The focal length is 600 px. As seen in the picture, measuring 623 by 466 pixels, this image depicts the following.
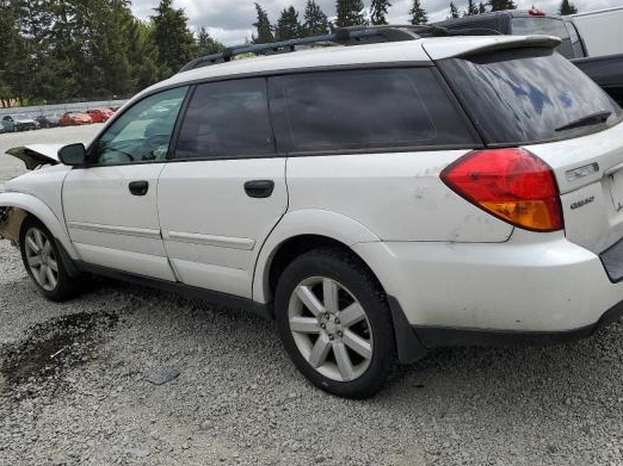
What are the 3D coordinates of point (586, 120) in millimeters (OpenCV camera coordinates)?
(1270, -518, 2699)

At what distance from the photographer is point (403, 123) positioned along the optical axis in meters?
2.58

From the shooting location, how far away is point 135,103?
3.89 meters

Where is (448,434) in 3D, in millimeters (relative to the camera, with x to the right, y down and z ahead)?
(604, 889, 2645)

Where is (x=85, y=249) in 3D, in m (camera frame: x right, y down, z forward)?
(-1.59, 0.12, 4.28)

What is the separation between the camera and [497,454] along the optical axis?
2476 mm

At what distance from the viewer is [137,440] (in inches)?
112

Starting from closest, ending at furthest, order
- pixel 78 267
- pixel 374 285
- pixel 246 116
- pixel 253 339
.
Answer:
pixel 374 285
pixel 246 116
pixel 253 339
pixel 78 267

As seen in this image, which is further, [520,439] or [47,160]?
[47,160]

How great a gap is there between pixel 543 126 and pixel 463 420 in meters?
1.36

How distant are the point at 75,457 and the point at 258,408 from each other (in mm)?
847

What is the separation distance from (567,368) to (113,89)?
252ft

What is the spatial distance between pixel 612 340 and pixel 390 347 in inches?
54.8

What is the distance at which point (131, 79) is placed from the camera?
74308 mm

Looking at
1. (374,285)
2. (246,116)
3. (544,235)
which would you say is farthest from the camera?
(246,116)

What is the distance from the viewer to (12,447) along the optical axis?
2899 mm

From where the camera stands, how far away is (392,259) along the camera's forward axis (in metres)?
2.53

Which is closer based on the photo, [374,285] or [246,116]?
[374,285]

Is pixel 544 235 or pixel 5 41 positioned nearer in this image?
pixel 544 235

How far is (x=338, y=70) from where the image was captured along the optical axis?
2857 mm

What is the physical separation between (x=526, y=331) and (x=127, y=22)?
84597mm

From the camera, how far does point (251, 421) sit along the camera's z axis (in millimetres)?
2898

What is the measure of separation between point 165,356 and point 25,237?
203 centimetres
